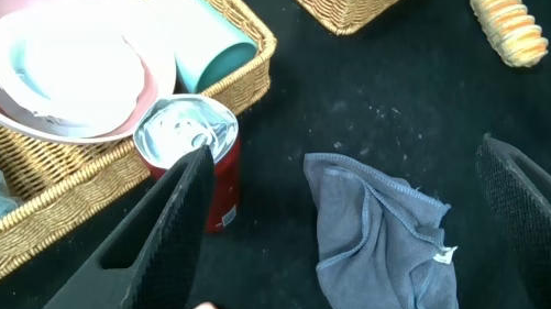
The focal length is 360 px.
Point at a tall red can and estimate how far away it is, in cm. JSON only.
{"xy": [187, 121], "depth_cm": 20.7}
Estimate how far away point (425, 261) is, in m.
0.306
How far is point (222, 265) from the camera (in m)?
0.317
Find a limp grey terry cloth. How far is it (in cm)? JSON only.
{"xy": [385, 271], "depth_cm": 30.8}
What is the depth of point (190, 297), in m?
0.303
